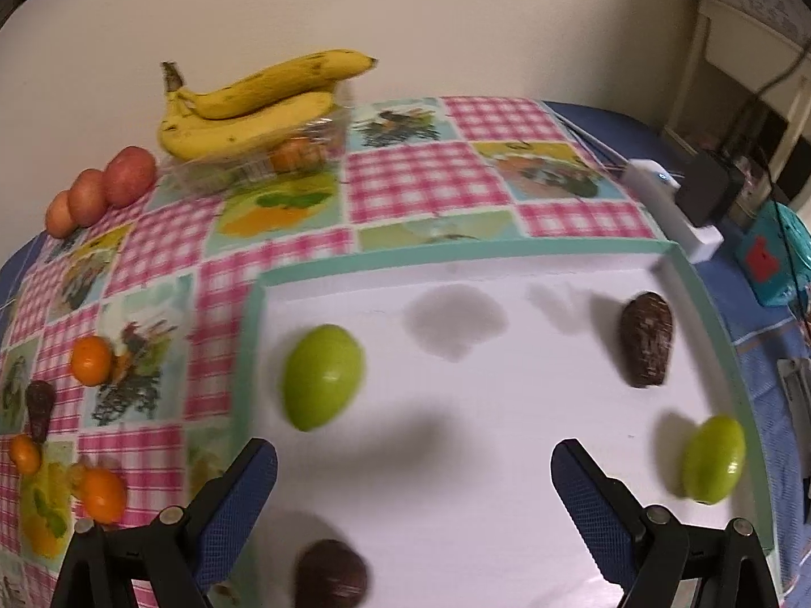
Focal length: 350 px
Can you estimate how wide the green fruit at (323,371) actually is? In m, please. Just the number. 0.047
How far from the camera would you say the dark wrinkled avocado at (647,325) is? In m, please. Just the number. 0.164
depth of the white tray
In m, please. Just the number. 0.160
